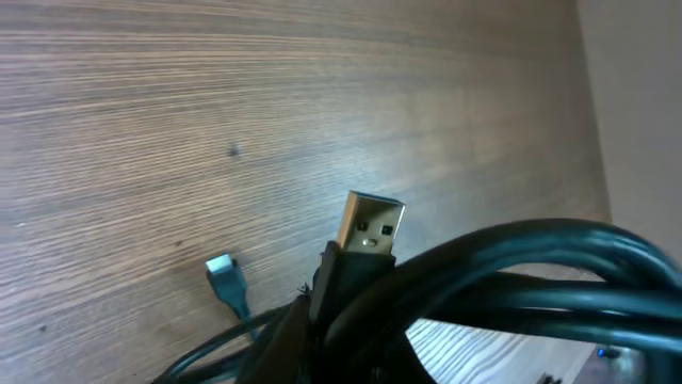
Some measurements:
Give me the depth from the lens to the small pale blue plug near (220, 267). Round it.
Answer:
24 centimetres.
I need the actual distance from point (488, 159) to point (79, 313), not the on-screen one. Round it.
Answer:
45 centimetres.
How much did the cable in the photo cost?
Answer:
The photo doesn't show the price, so I can't tell.
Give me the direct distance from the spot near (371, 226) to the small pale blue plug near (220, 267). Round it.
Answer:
19 centimetres.
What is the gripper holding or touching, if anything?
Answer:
A black cable
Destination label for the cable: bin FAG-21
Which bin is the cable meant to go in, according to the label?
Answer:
The cable is meant to go in bin FAG-21.
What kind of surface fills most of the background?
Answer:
It is a brownish surface with a streaky wood-grain look.
